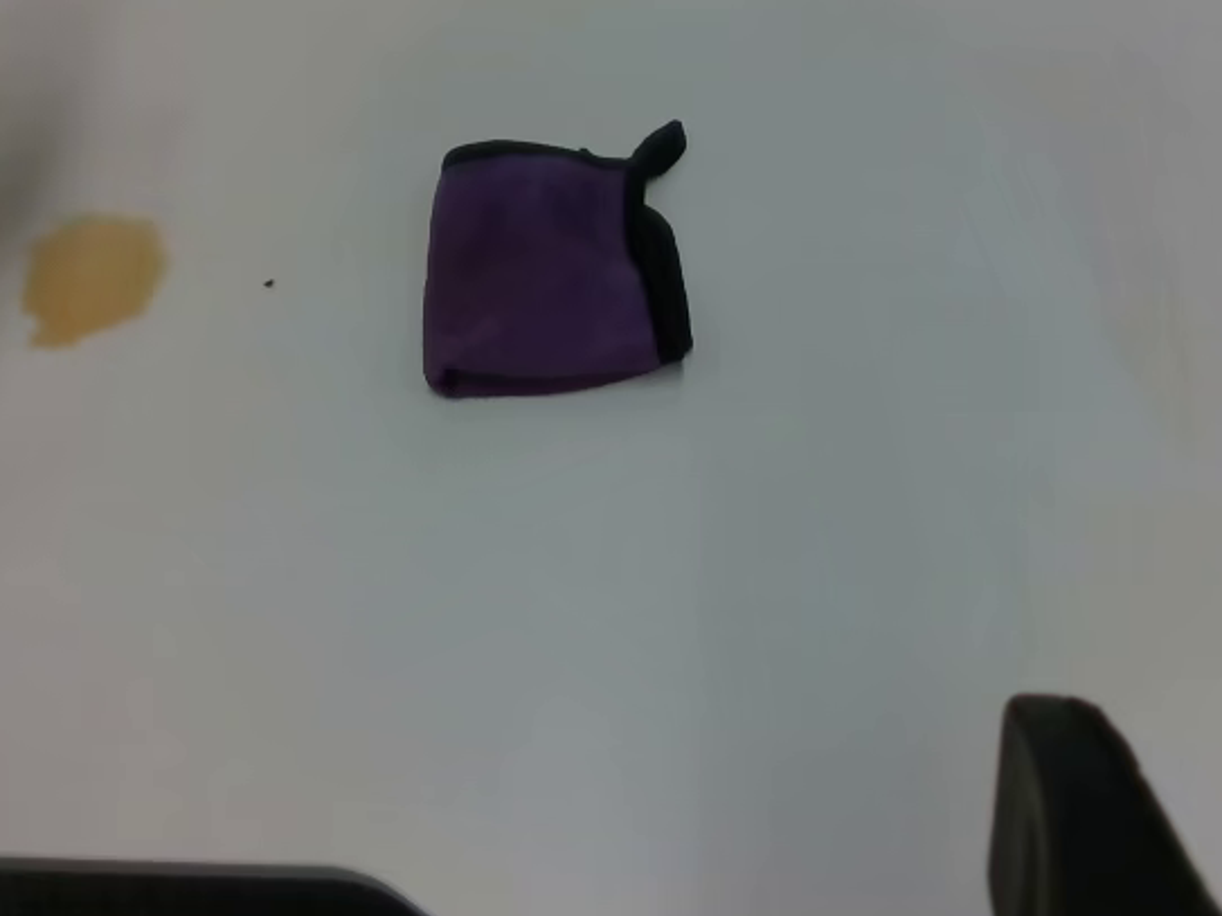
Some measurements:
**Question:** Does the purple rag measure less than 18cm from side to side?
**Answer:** Yes.

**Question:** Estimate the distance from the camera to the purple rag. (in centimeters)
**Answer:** ~57.7cm.

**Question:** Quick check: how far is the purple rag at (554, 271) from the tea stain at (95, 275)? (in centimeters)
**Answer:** ~19.9cm.

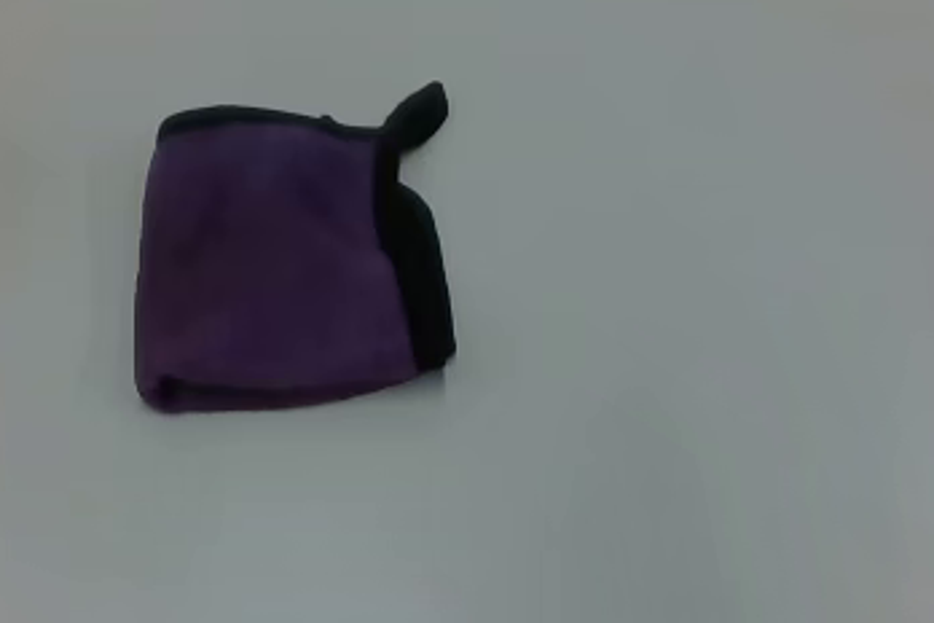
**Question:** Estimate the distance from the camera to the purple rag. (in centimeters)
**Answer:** ~57.7cm.

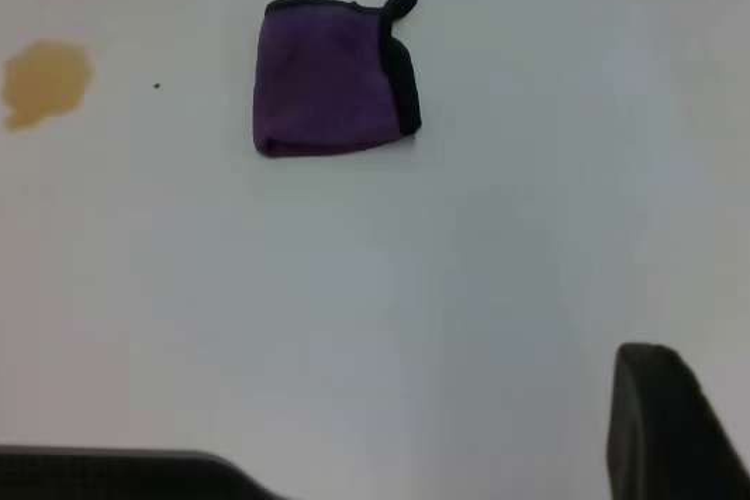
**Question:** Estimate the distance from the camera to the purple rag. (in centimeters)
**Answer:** ~57.7cm.

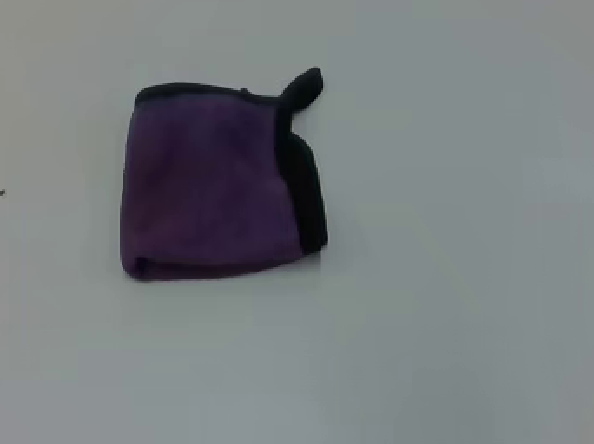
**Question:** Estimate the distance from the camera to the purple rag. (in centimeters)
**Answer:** ~57.8cm.

